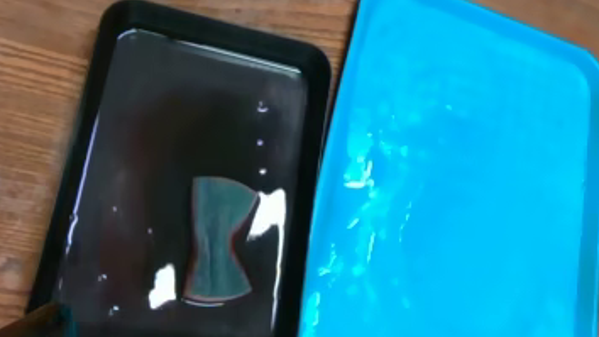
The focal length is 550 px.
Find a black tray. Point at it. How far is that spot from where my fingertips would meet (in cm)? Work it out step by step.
Where the fingertips would meet: pixel (340, 334), depth ~ 9.5 cm
Black tray: pixel (205, 90), depth ~ 46.6 cm
Forward = object depth - fingertip depth = 46.6 - 9.5 = 37.1 cm
Right of the fingertips ~ -11.8 cm
Down from the fingertips ~ -7.6 cm
Total distance = sqrt(forward**2 + right**2 + down**2) = sqrt(37.1**2 + (-11.8)**2 + (-7.6)**2) = 39.7 cm
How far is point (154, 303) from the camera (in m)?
0.416
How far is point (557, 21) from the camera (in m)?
0.628
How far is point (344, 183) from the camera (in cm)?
49.2
